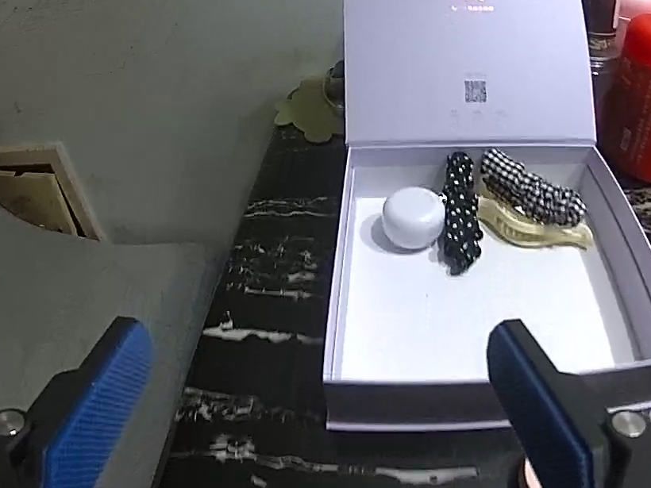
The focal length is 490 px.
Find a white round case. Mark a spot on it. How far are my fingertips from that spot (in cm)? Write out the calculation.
Where the fingertips would meet: pixel (319, 312), depth ≈ 13.1 cm
White round case: pixel (414, 218), depth ≈ 36.6 cm
Ahead = object depth - fingertip depth = 36.6 - 13.1 = 23.5 cm
Right of the fingertips ≈ 7.2 cm
Down from the fingertips ≈ -0.9 cm
Total distance = √(ahead² + right² + down²) = √(23.5² + 7.2² + (-0.9)²) = 24.6 cm
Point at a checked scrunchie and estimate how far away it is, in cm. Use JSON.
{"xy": [532, 189], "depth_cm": 35.3}
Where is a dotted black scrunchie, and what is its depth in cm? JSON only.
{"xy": [460, 213], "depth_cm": 37.1}
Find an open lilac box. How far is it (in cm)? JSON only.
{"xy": [647, 264], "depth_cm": 28.2}
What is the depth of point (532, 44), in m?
0.388
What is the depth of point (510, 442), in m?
0.249
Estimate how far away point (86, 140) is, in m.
0.773
